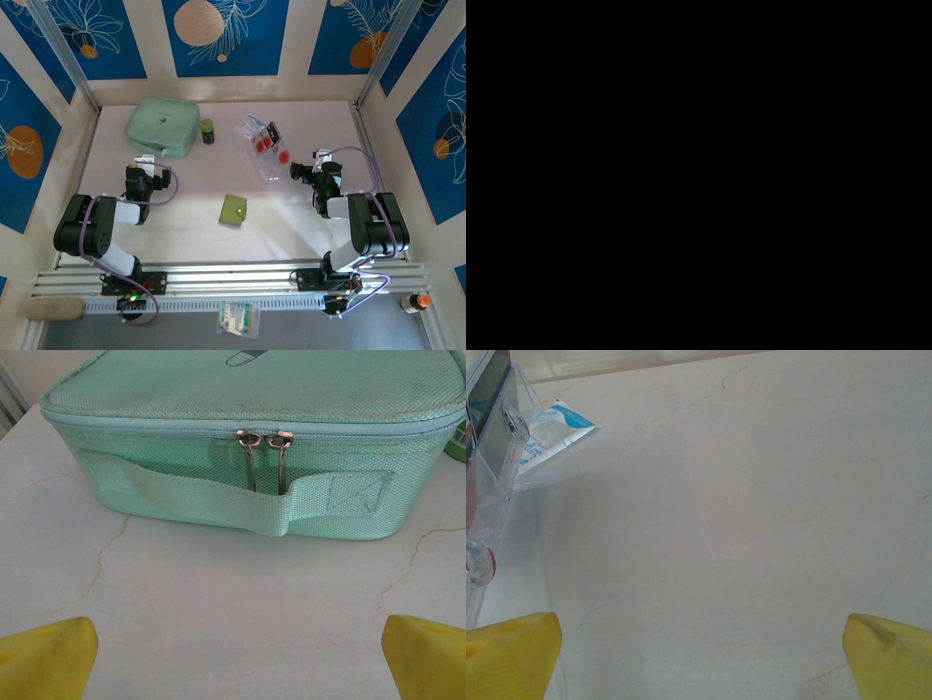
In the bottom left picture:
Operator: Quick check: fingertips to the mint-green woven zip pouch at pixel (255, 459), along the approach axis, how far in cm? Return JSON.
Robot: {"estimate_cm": 7.8}
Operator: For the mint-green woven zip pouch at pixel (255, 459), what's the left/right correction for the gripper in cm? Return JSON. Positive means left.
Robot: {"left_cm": -0.9}
